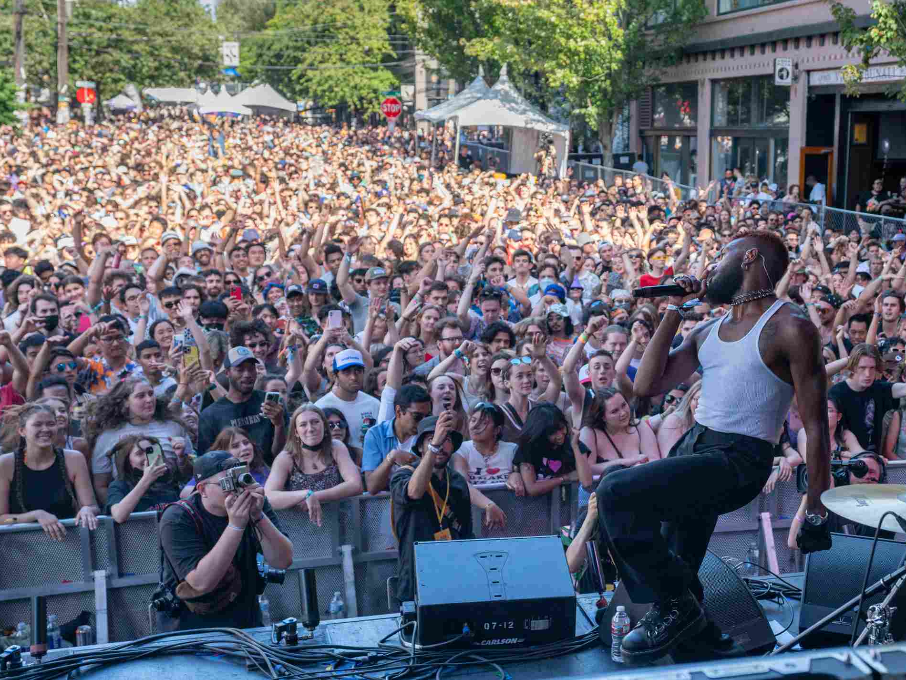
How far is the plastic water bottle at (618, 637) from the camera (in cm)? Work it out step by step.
Opposite edges: (621, 605), (619, 663)
Physical span ≈ 24.0 cm
Span in pixels = √((621 − 619)² + (663 − 605)²) = 58 px
Focal length ≈ 1080 px
Distance from the camera = focal length × physical span / span in pixels = 1080 × 24.0 / 58 = 446.9 cm
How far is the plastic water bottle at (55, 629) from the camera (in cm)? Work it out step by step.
Opposite edges: (50, 614), (57, 648)
Physical span ≈ 17.0 cm
Span in pixels = √((57 − 50)² + (648 − 614)²) = 35 px
Distance from the camera = focal length × physical span / span in pixels = 1080 × 17.0 / 35 = 524.6 cm
